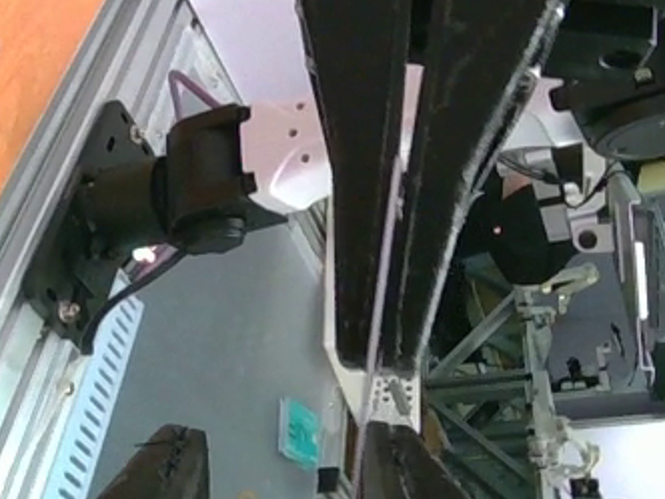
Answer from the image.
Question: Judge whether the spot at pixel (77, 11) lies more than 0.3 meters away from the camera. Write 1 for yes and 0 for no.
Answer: 1

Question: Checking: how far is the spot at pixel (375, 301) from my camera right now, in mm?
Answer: 121 millimeters

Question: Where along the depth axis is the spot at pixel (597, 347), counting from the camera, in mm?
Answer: 3777 millimeters

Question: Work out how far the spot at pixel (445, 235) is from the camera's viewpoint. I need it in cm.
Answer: 12.0 centimeters

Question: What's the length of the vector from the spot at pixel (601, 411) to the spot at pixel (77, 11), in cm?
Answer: 382.5 centimeters

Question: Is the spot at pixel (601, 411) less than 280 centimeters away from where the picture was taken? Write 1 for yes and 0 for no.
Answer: 0

